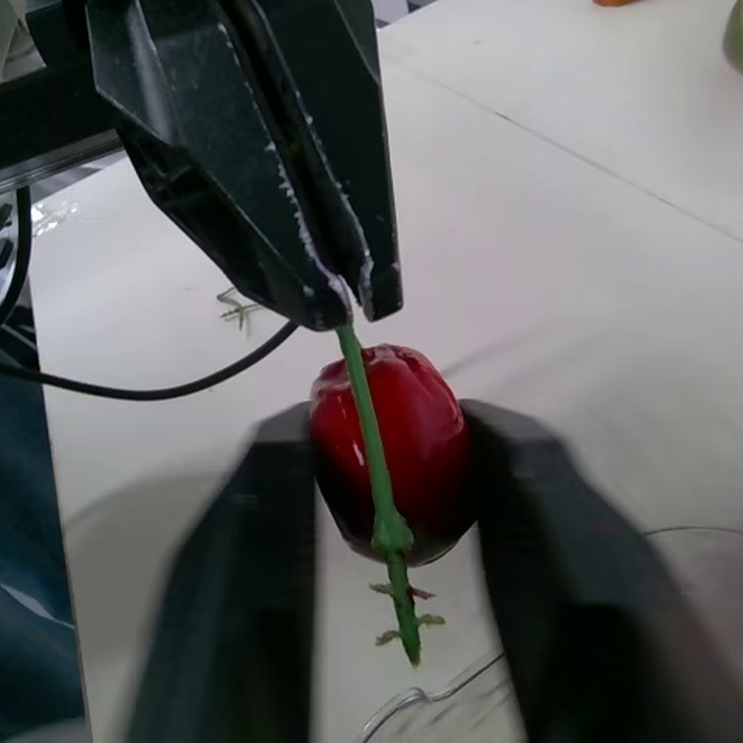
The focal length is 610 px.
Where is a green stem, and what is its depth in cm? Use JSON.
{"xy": [390, 533], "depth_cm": 7.6}
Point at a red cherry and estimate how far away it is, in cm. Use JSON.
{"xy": [421, 421], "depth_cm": 7.8}
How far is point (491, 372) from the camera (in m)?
0.302
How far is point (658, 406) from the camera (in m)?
0.263
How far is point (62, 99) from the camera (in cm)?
10.5
